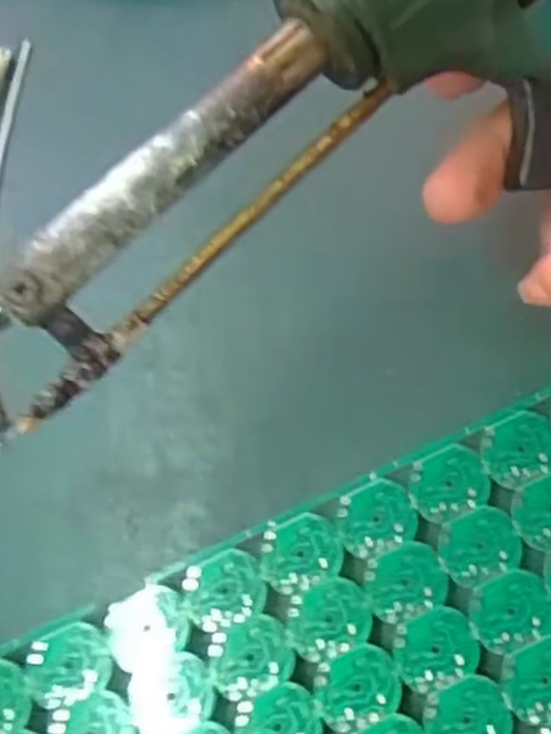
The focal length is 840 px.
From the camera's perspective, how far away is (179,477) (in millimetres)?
250

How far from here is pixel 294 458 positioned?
0.816ft

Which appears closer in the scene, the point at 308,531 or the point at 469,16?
the point at 469,16

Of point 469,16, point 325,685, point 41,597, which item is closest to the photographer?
point 469,16

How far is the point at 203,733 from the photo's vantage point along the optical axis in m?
0.220

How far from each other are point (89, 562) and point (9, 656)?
0.030 meters

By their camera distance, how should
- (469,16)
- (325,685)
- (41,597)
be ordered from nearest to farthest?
1. (469,16)
2. (325,685)
3. (41,597)

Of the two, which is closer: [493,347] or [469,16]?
[469,16]

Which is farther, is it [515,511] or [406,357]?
[406,357]

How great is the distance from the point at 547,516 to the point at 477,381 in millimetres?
54

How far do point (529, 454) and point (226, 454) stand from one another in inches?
3.43

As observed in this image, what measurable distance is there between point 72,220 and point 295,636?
120 millimetres

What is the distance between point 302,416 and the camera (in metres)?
0.253

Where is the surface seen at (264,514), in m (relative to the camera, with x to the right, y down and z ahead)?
(-0.002, 0.042, 0.243)

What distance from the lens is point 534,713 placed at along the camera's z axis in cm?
20.5

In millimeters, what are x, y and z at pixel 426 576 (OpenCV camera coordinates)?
(41, 56, 220)

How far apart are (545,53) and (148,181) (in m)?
0.092

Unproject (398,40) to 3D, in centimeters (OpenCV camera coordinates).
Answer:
(2.7, -7.0, 17.5)

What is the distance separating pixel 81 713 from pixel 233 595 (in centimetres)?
4.7

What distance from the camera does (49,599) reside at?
0.246 meters

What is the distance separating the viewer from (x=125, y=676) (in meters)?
0.228

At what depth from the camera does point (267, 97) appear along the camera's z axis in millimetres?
176

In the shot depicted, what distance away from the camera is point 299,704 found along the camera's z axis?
21.8 centimetres
